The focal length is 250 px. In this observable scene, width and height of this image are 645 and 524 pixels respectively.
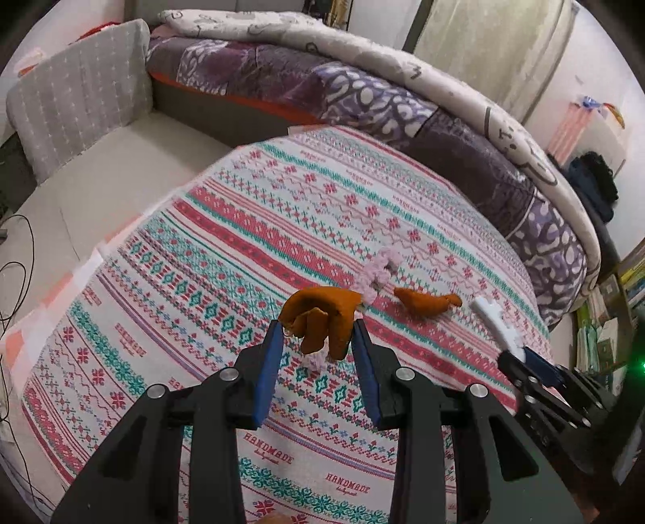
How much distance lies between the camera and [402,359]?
0.673 feet

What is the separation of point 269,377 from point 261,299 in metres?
0.127

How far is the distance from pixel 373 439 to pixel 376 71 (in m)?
0.652

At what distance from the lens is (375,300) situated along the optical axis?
0.232m

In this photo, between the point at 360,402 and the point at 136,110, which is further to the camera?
the point at 136,110

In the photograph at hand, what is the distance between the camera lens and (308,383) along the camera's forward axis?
17.9cm

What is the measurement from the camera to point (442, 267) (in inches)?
10.45

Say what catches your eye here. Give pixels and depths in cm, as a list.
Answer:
- orange peel (322, 318): 10.6 cm

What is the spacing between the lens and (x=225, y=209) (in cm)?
24.9

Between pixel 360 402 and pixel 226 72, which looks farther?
pixel 226 72

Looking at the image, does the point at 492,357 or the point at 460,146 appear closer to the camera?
the point at 492,357

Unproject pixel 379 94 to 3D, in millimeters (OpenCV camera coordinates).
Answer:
(122, -339, 392)

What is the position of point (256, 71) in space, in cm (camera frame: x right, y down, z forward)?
(-15.1, -48.3, 45.7)

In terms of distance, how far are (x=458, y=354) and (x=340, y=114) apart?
462 millimetres

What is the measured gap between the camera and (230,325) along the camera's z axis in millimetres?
189

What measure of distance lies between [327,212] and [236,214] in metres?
0.099

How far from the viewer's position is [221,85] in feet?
1.703

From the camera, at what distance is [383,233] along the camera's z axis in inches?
10.76
